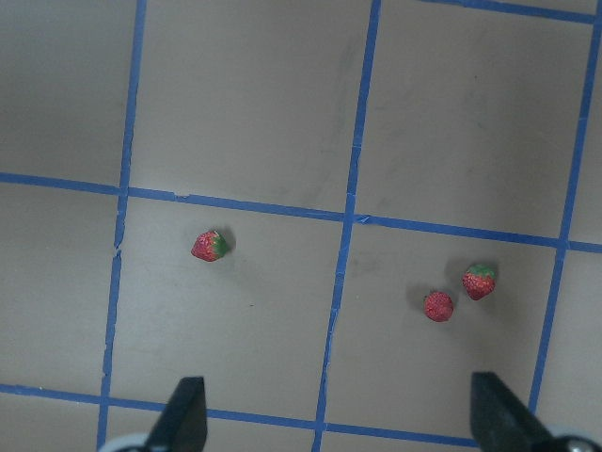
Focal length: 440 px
From the camera's view, is the claim 'the strawberry seen at (480,277) is not left of the blue tape seen at (249,206)' mistaken? no
Would sliding the blue tape seen at (249,206) a little leftward in the image bring it nearer to the strawberry seen at (480,277)? no
A scanner reads this picture one horizontal line at a time, beginning with the top line. Which of the strawberry seen at (480,277) or the blue tape seen at (249,206) does it reach first? the blue tape
